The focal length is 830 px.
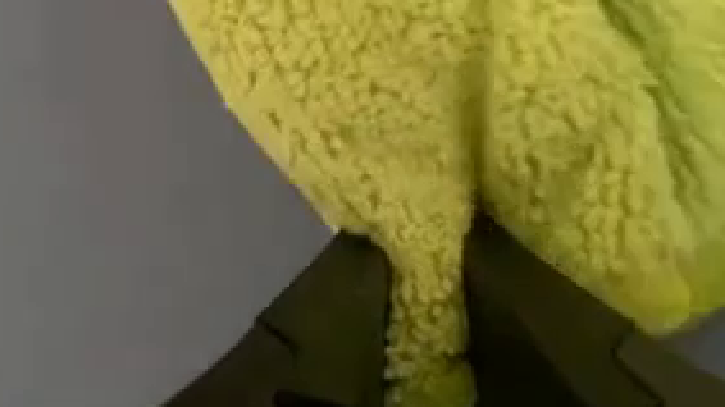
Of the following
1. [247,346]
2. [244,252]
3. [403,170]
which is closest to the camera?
[247,346]

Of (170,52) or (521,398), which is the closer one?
(521,398)

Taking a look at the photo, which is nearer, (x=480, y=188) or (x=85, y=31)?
(x=480, y=188)

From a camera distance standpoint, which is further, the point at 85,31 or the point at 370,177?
the point at 85,31

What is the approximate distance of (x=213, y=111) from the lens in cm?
14.0

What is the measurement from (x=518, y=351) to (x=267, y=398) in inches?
1.06

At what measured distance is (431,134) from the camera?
0.323 feet

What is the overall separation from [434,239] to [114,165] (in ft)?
0.243

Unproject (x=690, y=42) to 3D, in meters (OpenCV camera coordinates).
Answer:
(0.040, -0.020, 0.102)

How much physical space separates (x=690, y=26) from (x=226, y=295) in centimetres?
8.2

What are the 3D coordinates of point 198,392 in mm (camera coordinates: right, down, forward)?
(-12, 14, 63)

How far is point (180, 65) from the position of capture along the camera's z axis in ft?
0.467

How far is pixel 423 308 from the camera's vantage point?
0.095 meters

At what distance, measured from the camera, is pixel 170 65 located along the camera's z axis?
0.143 m

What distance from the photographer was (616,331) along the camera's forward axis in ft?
0.249

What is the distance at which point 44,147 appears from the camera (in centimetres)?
15.2

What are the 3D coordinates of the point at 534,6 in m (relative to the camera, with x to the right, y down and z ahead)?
(0.020, -0.023, 0.096)

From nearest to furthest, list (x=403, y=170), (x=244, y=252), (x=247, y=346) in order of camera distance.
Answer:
(x=247, y=346), (x=403, y=170), (x=244, y=252)

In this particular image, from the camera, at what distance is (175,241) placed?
0.467 ft

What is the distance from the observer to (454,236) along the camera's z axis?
3.80 inches

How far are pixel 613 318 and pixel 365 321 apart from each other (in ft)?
0.076

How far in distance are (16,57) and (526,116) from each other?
10.4 centimetres

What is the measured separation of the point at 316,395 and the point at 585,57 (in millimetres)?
54
